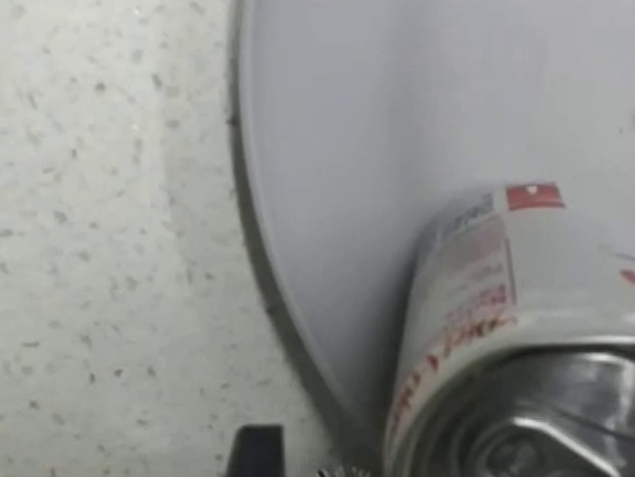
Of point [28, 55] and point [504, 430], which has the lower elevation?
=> point [28, 55]
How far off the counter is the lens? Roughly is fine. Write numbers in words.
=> twenty-four centimetres
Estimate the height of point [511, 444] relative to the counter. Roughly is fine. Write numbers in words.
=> ten centimetres
